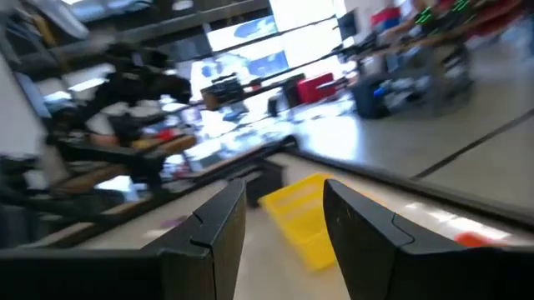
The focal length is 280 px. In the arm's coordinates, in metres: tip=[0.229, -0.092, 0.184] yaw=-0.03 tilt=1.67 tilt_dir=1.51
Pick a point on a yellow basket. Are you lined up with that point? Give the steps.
Yellow basket: at (292, 204)
Where the gripper would land if lowered vertically: below the picture
Gap right in the picture ~ -0.012 m
Gap up in the picture ~ 0.310 m
Picture right, in the arm's axes = (cos(yaw), sin(yaw)) = (cos(-0.03), sin(-0.03)) = (1.000, -0.030)
Picture up, in the arm's axes = (-sin(yaw), cos(yaw)) = (0.030, 1.000)
Move = gap right * picture right + gap up * picture up = -0.012 * (1.000, -0.030) + 0.310 * (0.030, 1.000) = (-0.003, 0.310) m
Target = tip + move = (0.229, -0.092) + (-0.003, 0.310) = (0.226, 0.218) m
Distance to move = sqrt((-0.003)**2 + 0.310**2) = 0.310 m
Lined up (within 0.02 m)? 0.310 >= 0.02, so no
